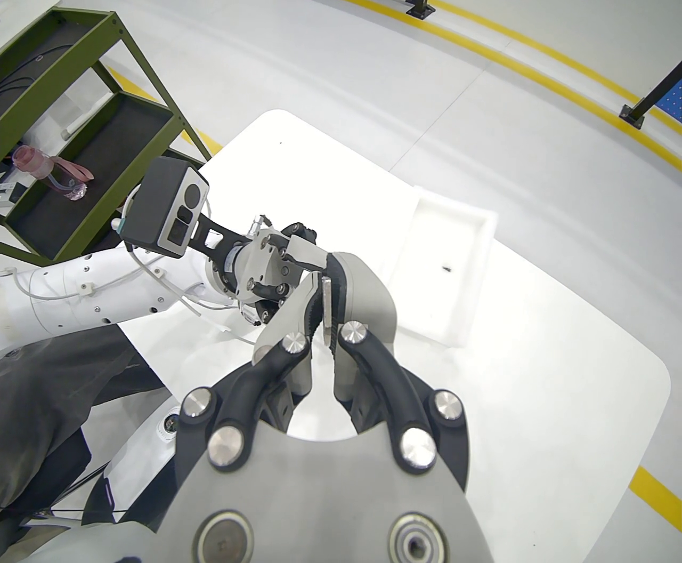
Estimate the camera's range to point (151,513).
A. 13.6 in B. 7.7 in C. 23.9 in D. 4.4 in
C
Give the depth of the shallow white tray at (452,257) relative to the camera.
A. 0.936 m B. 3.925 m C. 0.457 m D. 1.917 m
C
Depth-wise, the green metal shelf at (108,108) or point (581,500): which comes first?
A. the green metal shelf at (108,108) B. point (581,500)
B
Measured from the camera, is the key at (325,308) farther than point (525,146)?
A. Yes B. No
B
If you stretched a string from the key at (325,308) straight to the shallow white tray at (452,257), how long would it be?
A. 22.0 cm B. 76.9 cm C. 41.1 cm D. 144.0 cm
C
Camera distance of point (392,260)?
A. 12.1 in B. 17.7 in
B
